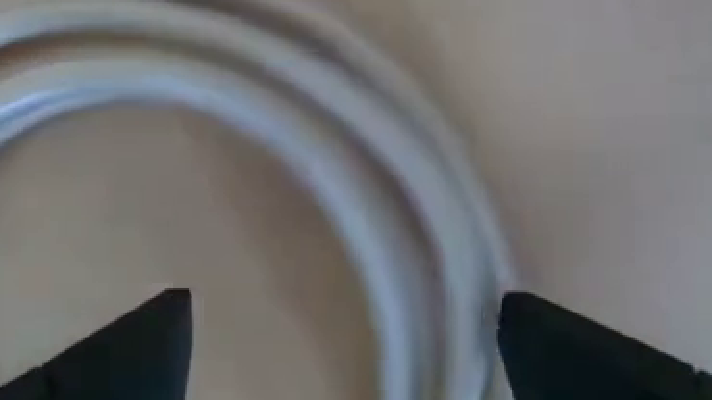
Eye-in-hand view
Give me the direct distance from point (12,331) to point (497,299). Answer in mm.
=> 103 millimetres
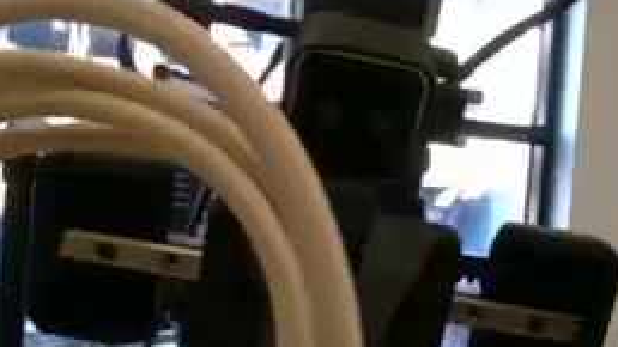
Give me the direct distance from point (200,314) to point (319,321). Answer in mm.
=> 132 millimetres
